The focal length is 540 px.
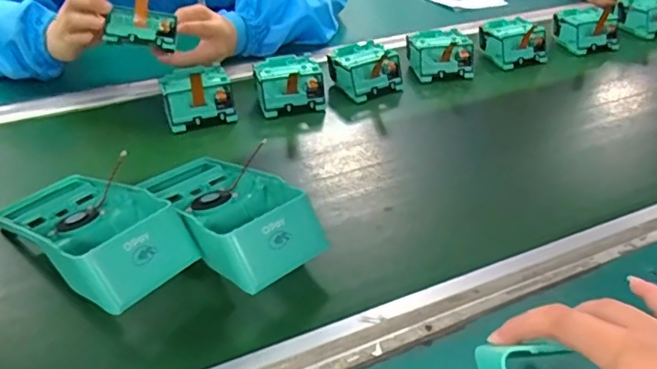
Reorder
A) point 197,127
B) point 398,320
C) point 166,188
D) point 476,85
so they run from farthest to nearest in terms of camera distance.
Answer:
1. point 476,85
2. point 197,127
3. point 166,188
4. point 398,320

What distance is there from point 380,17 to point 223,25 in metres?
0.44

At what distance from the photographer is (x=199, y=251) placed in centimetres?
40.6

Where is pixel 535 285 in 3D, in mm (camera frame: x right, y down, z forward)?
(154, 75, 403)

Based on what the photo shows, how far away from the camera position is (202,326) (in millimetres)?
386

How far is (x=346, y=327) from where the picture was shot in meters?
0.37

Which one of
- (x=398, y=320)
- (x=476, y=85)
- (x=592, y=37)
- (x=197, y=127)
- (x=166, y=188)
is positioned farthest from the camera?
(x=592, y=37)

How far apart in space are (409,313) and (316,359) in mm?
76

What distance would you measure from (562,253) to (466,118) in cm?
22.9

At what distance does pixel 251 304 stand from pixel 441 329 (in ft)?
0.45

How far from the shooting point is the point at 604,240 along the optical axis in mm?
440

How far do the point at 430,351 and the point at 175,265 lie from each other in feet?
0.62

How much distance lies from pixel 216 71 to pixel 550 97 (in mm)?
396

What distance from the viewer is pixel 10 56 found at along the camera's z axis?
0.63 m

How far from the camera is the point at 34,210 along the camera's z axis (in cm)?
45.8

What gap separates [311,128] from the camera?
0.60 m

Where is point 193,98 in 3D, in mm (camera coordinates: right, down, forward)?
(-148, -94, 595)

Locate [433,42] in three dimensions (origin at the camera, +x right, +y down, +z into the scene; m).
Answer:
(0.133, -0.179, 0.684)

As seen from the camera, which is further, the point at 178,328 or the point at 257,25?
the point at 257,25

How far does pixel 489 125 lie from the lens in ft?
1.99

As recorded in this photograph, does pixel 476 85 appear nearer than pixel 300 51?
Yes

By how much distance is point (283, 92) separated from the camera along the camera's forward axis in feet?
2.03

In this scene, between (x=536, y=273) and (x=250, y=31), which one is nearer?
(x=536, y=273)
